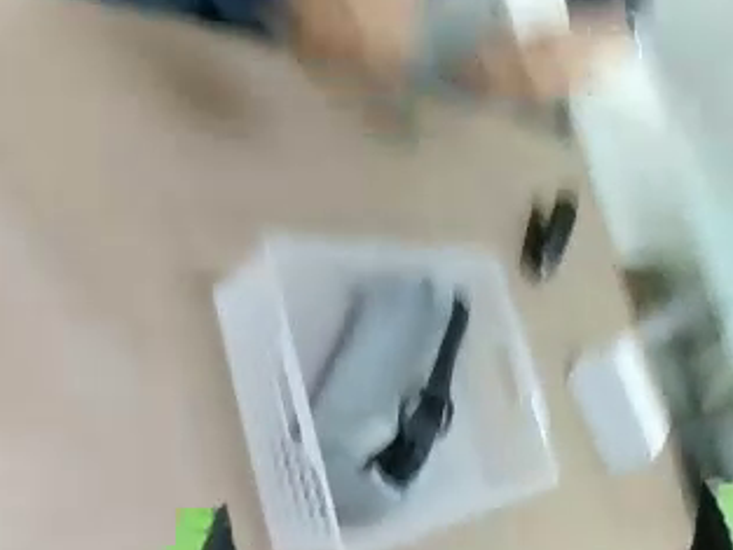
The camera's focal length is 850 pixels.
If I drew a straight line from the spot at pixel [52, 518] to the spot at pixel [24, 40], how long would it be?
A: 22.7 inches
B: 4.0 inches
C: 12.7 inches
D: 7.1 inches
Answer: C
If I drew a straight line from the spot at pixel [361, 457] to the spot at pixel [125, 172], how long would it be?
A: 23.7 inches
B: 10.9 inches
Answer: B
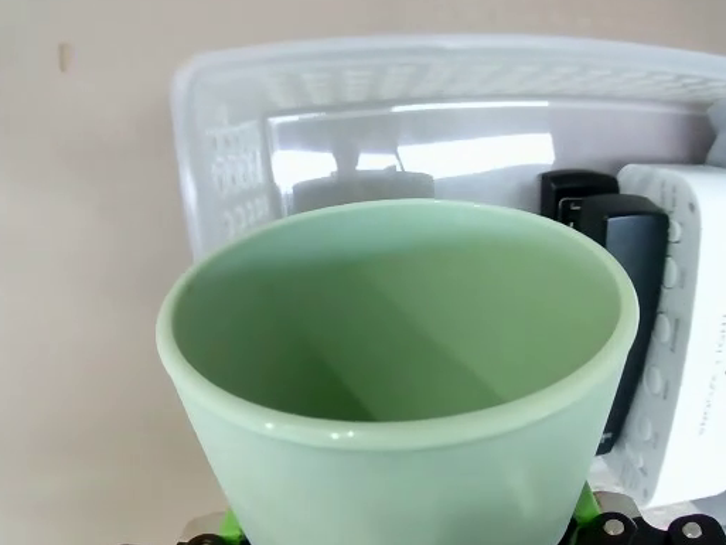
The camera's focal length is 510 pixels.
If I drew a straight line from the spot at pixel [636, 421] to the spot at pixel [146, 439], how long would it be?
A: 15.7 inches
B: 8.8 inches
C: 4.9 inches
D: 2.7 inches
Answer: B
If I drew a straight line from the spot at pixel [637, 446] to the spot at pixel [324, 402], how long would it be?
A: 10.3 inches
B: 20.8 inches
C: 5.1 inches
Answer: C
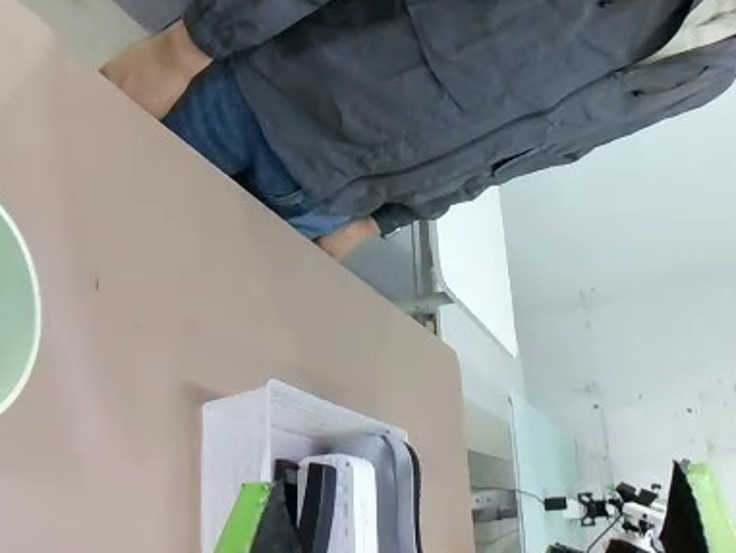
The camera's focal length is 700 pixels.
If I drew a straight line from the spot at pixel [524, 503] to the spot at pixel [80, 28], how long would it be?
A: 122.3 inches
B: 39.7 inches
C: 69.7 inches
D: 214.7 inches
Answer: C
If I drew a straight line from the spot at pixel [615, 331] to the spot at pixel [60, 51], how long would it be?
A: 76.0 inches
B: 133.8 inches
C: 235.5 inches
D: 43.2 inches
Answer: B
